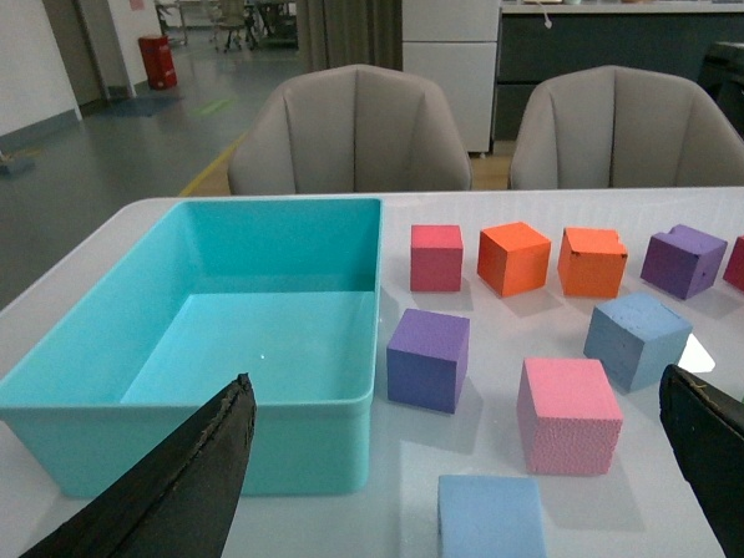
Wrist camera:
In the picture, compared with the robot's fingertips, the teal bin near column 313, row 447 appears lower.
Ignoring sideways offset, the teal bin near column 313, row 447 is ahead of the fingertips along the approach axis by 0.143 meters.
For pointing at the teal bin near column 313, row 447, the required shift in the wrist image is down.
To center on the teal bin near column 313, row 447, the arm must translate left.
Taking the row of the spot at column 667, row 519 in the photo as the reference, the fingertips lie above it.
